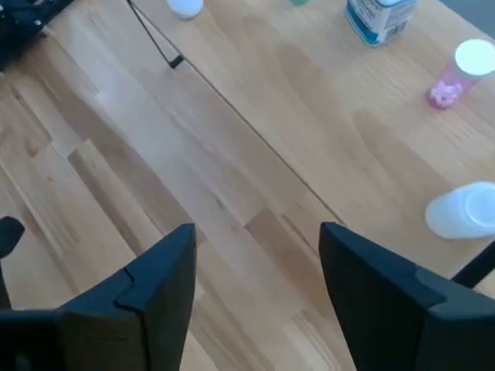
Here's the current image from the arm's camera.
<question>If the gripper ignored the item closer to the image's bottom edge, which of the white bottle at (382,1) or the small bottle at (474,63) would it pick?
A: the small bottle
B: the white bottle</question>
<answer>B</answer>
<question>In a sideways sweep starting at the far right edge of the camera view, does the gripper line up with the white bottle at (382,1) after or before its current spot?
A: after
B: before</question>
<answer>B</answer>
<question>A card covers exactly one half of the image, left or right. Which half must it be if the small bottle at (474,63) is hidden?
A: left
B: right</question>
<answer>B</answer>
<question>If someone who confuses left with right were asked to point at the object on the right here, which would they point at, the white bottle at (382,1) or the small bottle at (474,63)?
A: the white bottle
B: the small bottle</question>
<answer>A</answer>
